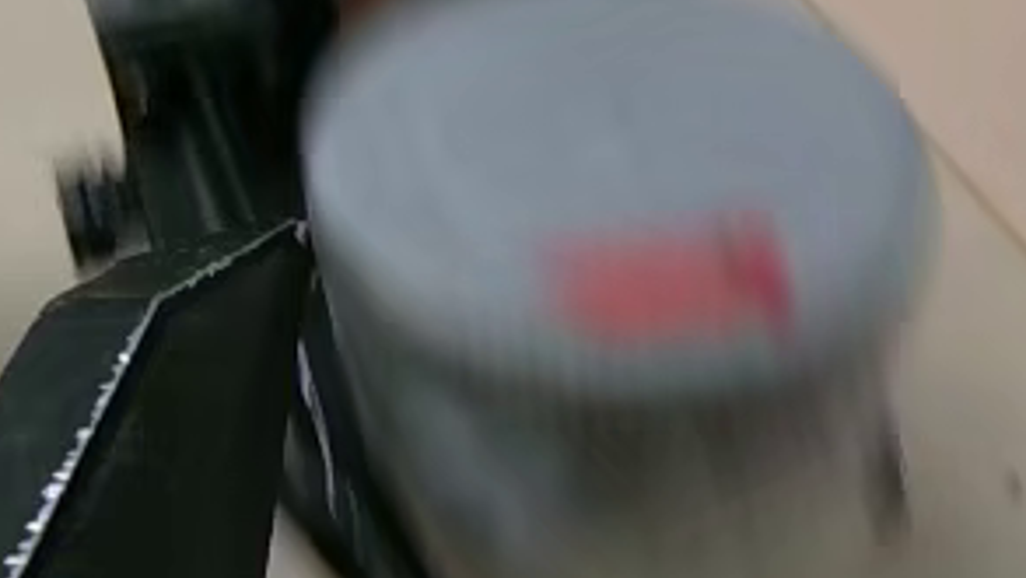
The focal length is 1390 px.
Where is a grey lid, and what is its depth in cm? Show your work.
Location: (625, 180)
Endpoints: (306, 176), (929, 176)
Apparent span = 929 - 306 = 623 px
Actual span ≈ 4.6 cm
Distance = focal length · actual span / apparent span = 1390 · 4.6 / 623 = 10.3 cm
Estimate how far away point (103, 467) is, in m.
0.065
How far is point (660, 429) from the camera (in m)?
0.088
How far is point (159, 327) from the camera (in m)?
0.073
